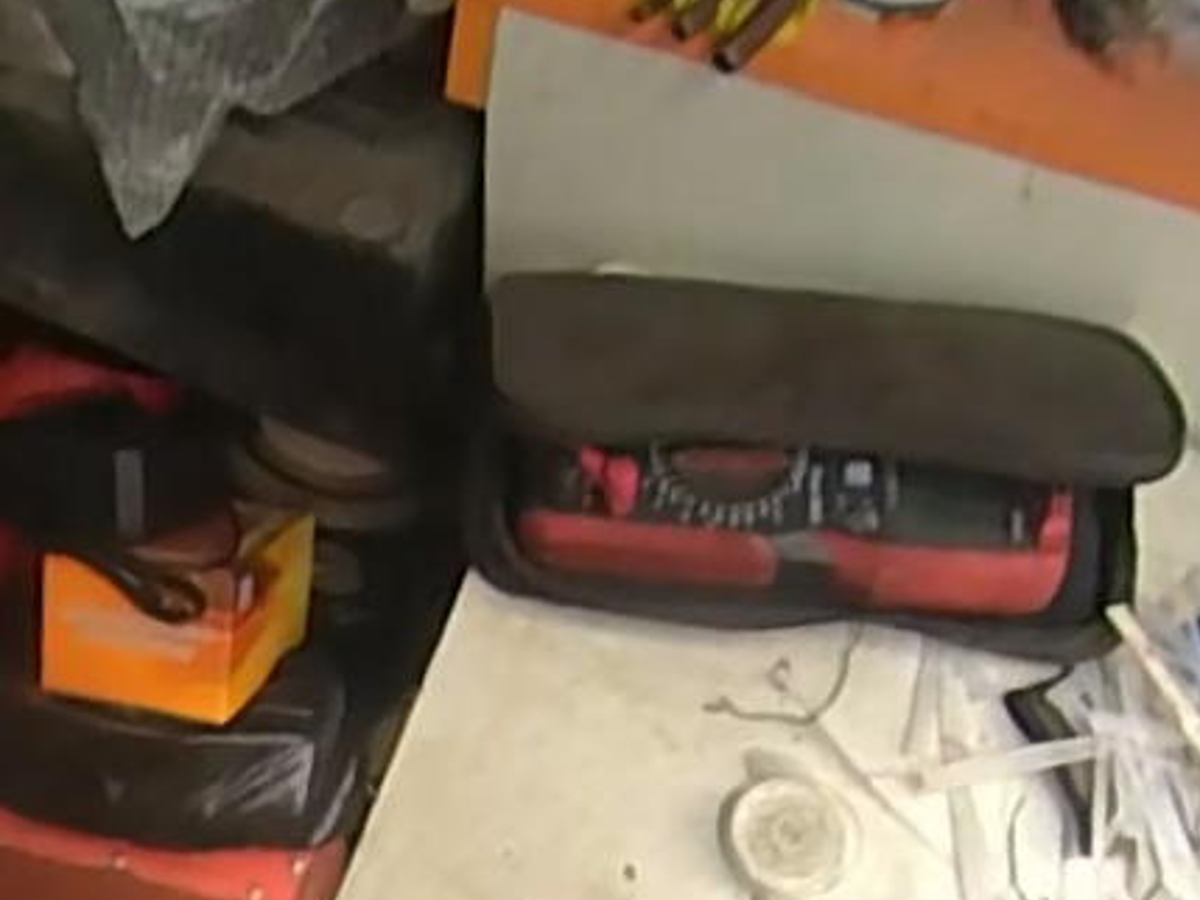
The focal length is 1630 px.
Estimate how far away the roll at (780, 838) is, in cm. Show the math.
Edges: (720, 836), (858, 836)
Real size ≈ 4.6 cm
Apparent size = 858 - 720 = 138 px
Distance from the camera = focal length × real size / apparent size = 1630 × 4.6 / 138 = 54.3 cm
